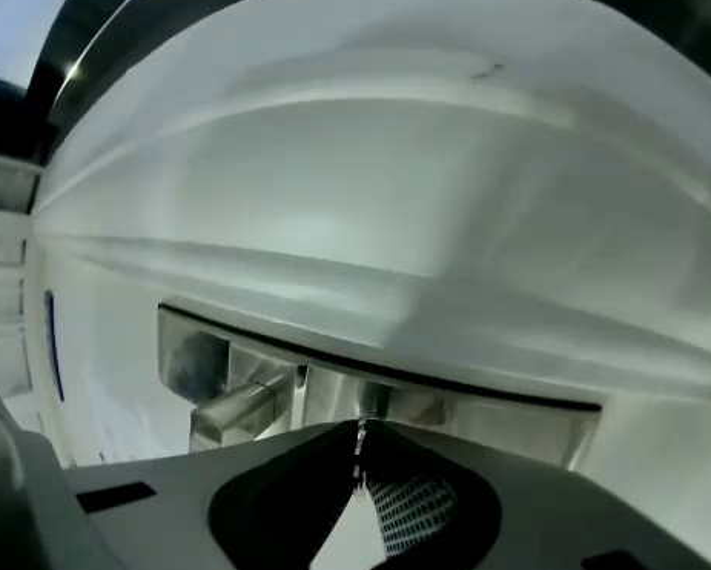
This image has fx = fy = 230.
For this image, determine the depth of the spot at pixel (513, 311). Tell me briefly.
=> Roughly 0.084 m.
depth from camera for the spot at pixel (550, 440)
Tell me briefly.
=> About 0.086 m from the camera.
Compute the depth of the spot at pixel (251, 232) in camera coordinates. Tell me briefly.
=> Approximately 0.107 m.
Quick one: depth of the spot at pixel (221, 229)? Tell me briefly.
=> Estimated at 0.111 m.
What distance separates the spot at pixel (559, 426) from the camera? Tell me briefly.
=> 0.086 m or so.
Along the viewing direction, how far away is the spot at pixel (160, 334)? Answer in a sentence.
=> The depth is 0.164 m.
Tell me if the spot at pixel (274, 424) is nearer to the camera than 0.06 m. (Y/N)
=> N
